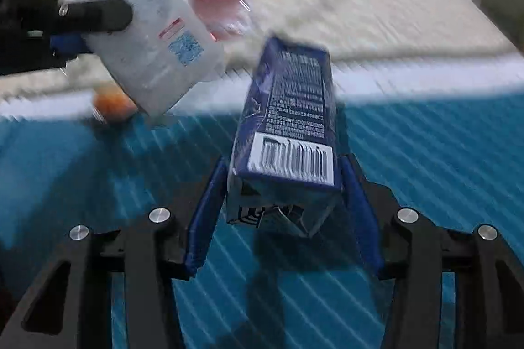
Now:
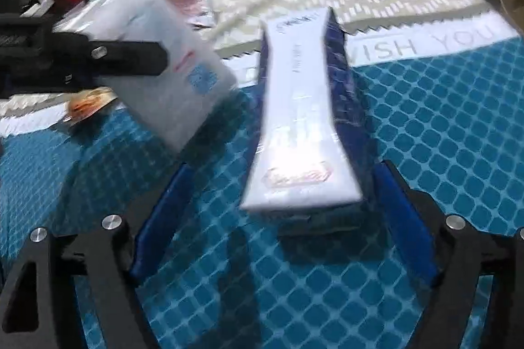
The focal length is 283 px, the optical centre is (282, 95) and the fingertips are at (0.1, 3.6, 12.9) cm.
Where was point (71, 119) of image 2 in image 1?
[103, 114]
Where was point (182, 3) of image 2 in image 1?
[222, 5]
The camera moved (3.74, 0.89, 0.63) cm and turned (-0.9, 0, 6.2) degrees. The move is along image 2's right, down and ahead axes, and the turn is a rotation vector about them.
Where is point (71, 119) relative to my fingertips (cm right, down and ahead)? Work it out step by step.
In image 1: (103, 114)
Lens distortion: too large to triangulate
Estimated depth ≈ 21.2 cm
Right of the camera ≈ -19.9 cm
Down from the camera ≈ 2.3 cm
From the fingertips = (right, down, depth) − fingertips = (-19.9, 2.3, 21.2) − (0.1, 3.6, 12.9) = (-20.0, -1.3, 8.3) cm
Between the fingers? no
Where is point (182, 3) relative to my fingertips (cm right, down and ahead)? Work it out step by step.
In image 1: (222, 5)
Lens distortion: too large to triangulate
Estimated depth ≈ 30.9 cm
Right of the camera ≈ -11.9 cm
Down from the camera ≈ -11.0 cm
From the fingertips = (right, down, depth) − fingertips = (-11.9, -11.0, 30.9) − (0.1, 3.6, 12.9) = (-12.0, -14.6, 18.0) cm
Between the fingers? no
